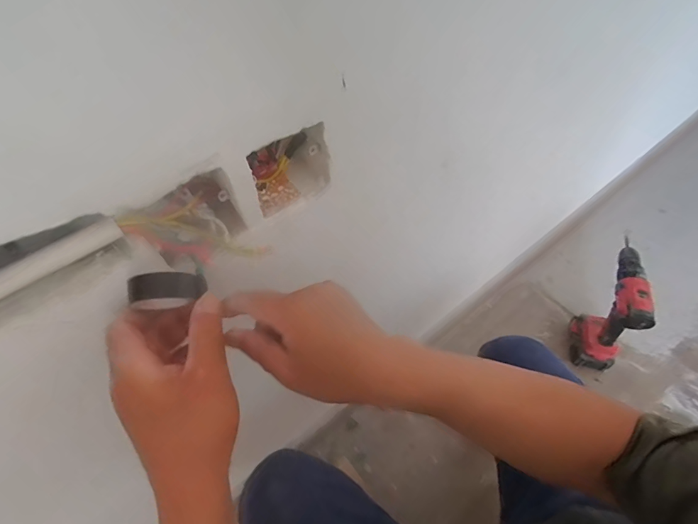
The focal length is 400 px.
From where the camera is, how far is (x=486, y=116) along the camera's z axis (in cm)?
157.1

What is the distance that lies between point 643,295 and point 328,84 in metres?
0.80

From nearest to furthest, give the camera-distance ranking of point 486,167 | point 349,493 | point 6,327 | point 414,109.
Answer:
point 6,327
point 349,493
point 414,109
point 486,167

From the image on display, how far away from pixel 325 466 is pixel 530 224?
1694mm

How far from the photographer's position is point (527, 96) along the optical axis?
1.55m

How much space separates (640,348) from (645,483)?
727 mm

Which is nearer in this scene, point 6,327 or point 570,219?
point 6,327

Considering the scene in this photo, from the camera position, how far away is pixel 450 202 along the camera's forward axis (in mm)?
1927

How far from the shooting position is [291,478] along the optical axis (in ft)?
1.59

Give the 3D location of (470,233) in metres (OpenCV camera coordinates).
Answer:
(0.607, -0.140, 1.983)

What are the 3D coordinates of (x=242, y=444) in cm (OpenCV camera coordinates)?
(-20.1, 34.3, 74.9)

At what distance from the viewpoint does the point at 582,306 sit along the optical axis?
3.102 ft

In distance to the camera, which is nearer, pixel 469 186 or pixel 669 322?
pixel 669 322

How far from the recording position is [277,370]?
280 mm

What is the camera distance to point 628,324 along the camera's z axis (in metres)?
0.71

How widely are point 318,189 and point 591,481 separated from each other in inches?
12.95

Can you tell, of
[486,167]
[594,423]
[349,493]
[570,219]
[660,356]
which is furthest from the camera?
[486,167]

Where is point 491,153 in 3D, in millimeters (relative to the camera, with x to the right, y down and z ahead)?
(632, -484, 1765)

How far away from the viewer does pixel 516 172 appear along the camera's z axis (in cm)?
173.2

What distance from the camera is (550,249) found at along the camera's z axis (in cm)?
103.1

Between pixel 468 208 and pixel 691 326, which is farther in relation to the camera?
pixel 468 208

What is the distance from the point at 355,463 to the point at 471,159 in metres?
1.41

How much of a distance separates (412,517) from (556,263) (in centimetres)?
67.6
